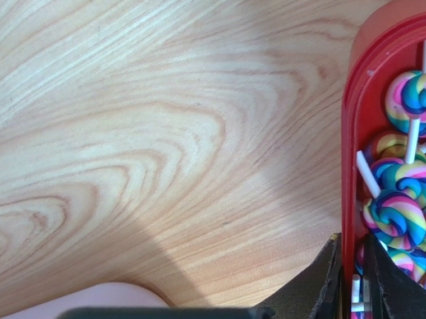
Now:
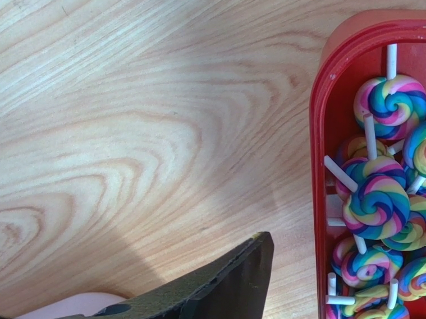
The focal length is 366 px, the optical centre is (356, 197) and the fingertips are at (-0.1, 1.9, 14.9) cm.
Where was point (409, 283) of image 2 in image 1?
out of view
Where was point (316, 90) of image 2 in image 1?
[350, 86]
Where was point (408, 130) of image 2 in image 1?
out of view
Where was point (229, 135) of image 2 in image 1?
[253, 128]
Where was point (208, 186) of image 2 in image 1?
[231, 180]
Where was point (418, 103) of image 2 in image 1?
out of view
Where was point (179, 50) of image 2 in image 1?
[204, 38]
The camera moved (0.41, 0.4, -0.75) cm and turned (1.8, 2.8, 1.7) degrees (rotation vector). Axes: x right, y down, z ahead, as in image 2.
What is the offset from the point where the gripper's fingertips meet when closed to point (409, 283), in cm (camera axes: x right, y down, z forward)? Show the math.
Match in image 1: out of view, so can't triangulate
Depth by eye ≈ 16.4 cm
Right of the camera = (x − centre x) × depth ÷ focal length = (409 − 356) × 16.4 ÷ 366 = 2.4 cm
Down from the camera = (y − centre y) × depth ÷ focal length = (283 − 197) × 16.4 ÷ 366 = 3.9 cm
From the fingertips = (right, down, depth) − fingertips = (2.4, 3.9, 16.4) − (-0.1, 1.9, 14.9) = (2.5, 2.0, 1.5) cm
Is that point where the fingertips would close? no
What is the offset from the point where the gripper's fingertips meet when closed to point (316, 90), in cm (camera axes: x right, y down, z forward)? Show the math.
Match in image 1: (350, 86)
Lens distortion: small
Corrected for the turn = (350, 86) rotated by (-1.8, -2.8, -1.7) degrees = (329, 99)
Shift in x = 329 − 316 = 13 px
Pixels from centre = 329 − 356 = -27 px
Depth = (focal length × move right − pixels from centre × move ahead) ÷ shift = (366 × 0.41 − (-27) × (-0.75)) ÷ 13 = (150.06 − 20.25) ÷ 13 = 129.81 ÷ 13 = 10.0 cm
Right of the camera = (x − centre x) × depth ÷ focal length = (316 − 356) × 10.0 ÷ 366 = -1.1 cm
Down from the camera = (y − centre y) × depth ÷ focal length = (90 − 197) × 10.0 ÷ 366 = -2.9 cm
From the fingertips = (right, down, depth) − fingertips = (-1.1, -2.9, 10.0) − (-0.1, 1.9, 14.9) = (-1.0, -4.8, -4.9) cm
Is that point where the fingertips would close? no
